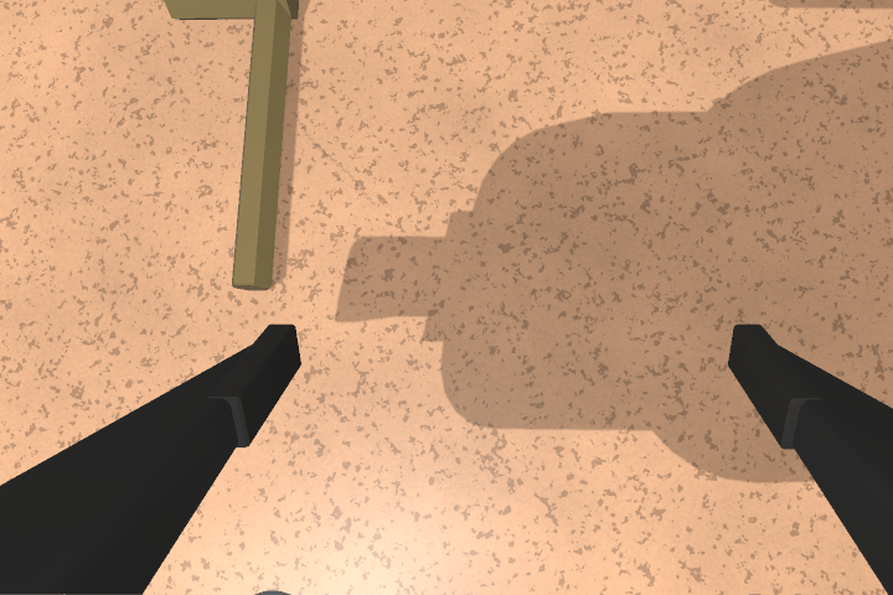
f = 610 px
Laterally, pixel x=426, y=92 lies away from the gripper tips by 2.2 centimetres to the left.
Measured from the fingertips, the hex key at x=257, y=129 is 8.1 centimetres away.
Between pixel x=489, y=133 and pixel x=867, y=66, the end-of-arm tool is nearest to pixel x=489, y=133.
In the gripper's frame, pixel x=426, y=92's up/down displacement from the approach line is 4.5 centimetres up.
